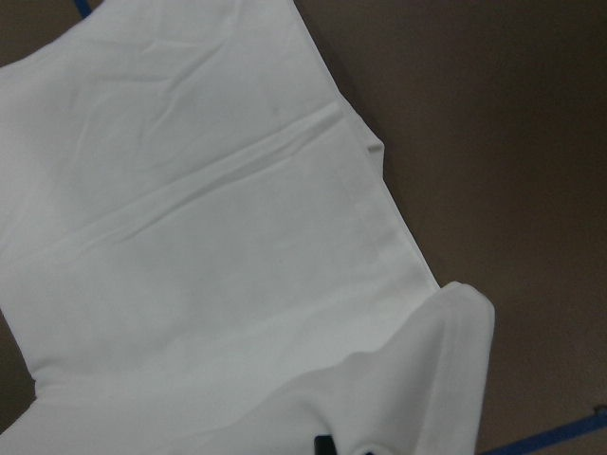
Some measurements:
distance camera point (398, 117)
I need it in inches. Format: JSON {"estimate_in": 11.8}
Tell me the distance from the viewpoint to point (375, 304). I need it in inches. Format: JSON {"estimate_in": 12.1}
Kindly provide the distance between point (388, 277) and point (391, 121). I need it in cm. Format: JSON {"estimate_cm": 10.7}
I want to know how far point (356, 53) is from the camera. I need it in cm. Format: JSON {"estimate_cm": 30.3}
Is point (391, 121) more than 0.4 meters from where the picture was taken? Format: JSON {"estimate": false}
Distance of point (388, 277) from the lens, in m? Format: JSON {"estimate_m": 0.305}
